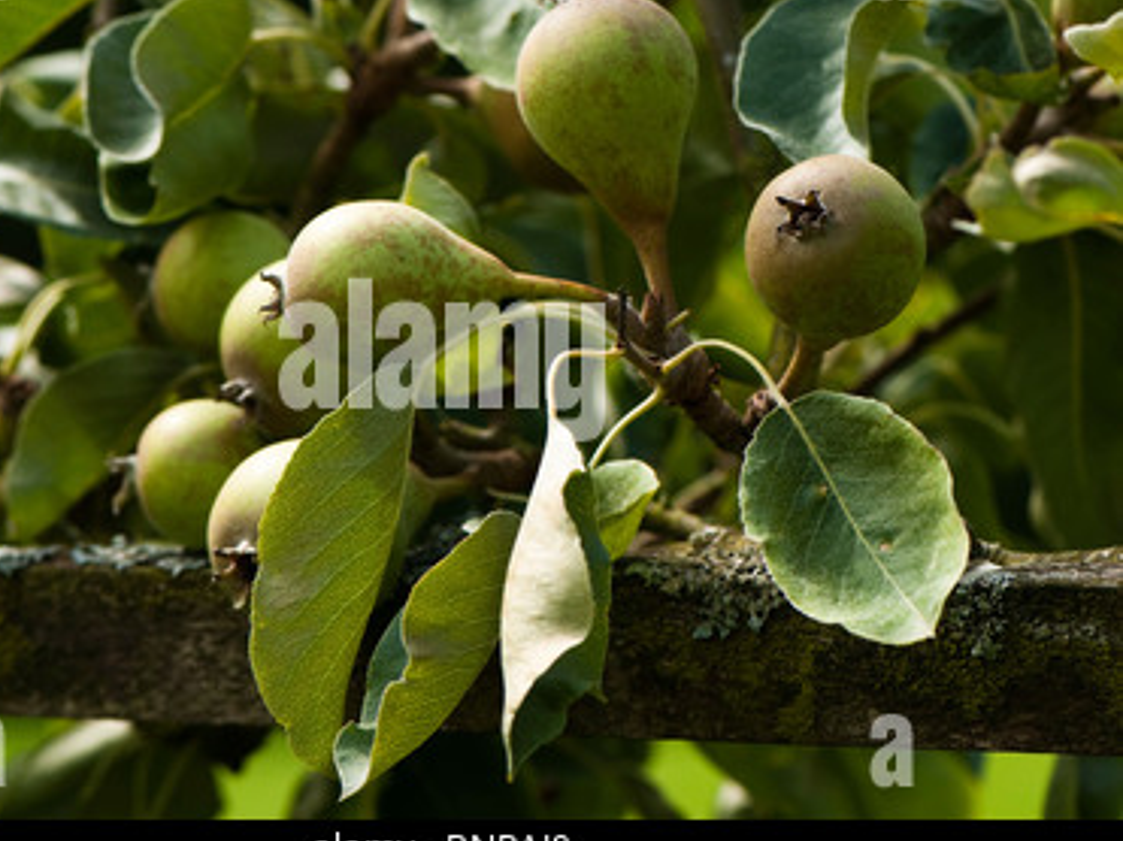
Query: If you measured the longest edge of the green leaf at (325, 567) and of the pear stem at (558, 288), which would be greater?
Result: the green leaf
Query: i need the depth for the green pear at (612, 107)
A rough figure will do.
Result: approx. 53 cm
